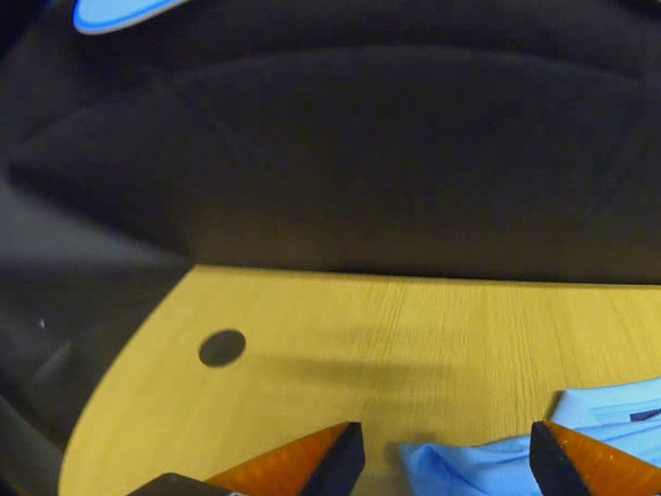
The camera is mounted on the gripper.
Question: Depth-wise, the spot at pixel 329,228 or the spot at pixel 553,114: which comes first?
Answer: The spot at pixel 553,114

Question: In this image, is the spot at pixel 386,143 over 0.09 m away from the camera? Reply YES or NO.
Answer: YES

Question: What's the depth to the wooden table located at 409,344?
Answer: 0.277 m

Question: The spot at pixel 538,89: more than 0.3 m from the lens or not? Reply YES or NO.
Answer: NO

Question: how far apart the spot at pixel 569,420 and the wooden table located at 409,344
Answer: 0.147 m

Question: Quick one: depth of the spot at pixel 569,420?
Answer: 0.169 m

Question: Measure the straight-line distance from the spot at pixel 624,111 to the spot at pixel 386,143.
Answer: 0.155 m

